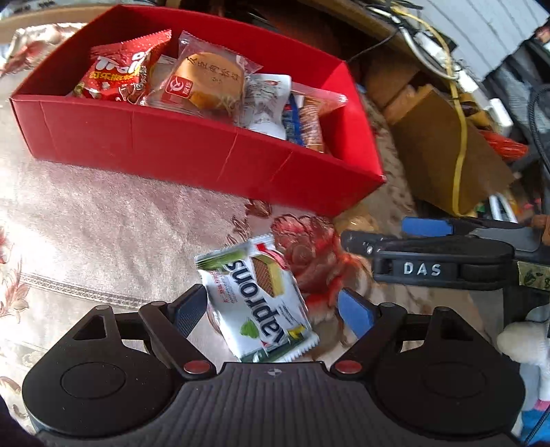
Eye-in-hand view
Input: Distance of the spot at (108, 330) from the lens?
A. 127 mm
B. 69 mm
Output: B.
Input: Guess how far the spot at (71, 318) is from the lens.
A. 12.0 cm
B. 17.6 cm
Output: A.
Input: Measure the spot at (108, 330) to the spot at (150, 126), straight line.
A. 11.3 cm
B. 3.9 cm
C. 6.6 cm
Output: A.
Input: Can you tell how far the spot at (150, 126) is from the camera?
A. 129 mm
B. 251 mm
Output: A.
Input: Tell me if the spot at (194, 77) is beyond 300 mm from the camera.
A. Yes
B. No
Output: B.
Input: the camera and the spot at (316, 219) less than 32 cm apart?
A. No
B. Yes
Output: B.
